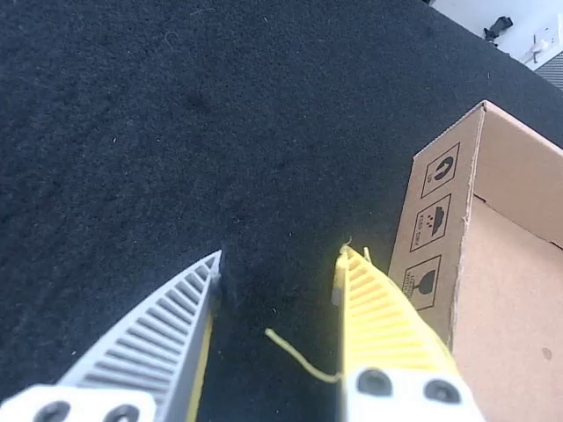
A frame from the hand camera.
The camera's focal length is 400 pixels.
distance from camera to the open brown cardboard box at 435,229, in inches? That's 6.4 in.
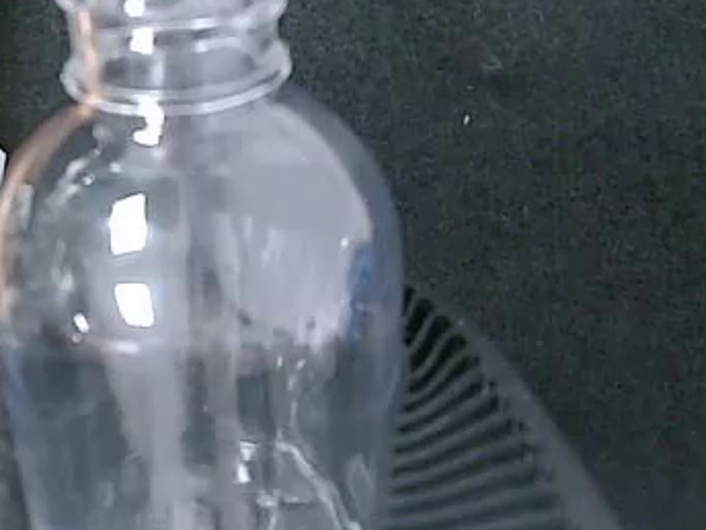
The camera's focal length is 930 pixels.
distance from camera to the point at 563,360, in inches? That's 7.3 in.
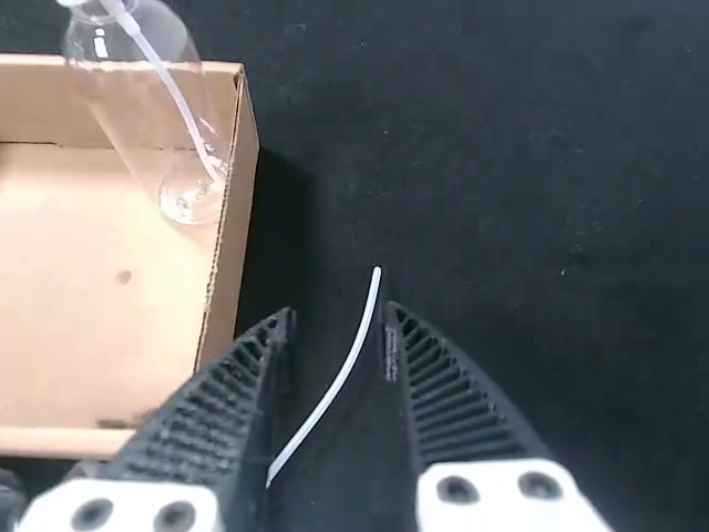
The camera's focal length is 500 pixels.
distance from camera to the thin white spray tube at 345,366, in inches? That's 7.9 in.
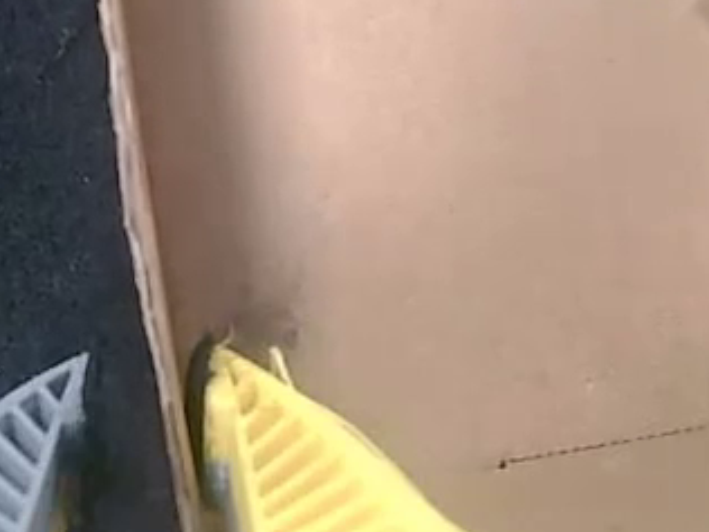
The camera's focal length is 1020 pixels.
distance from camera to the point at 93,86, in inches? That's 6.2 in.
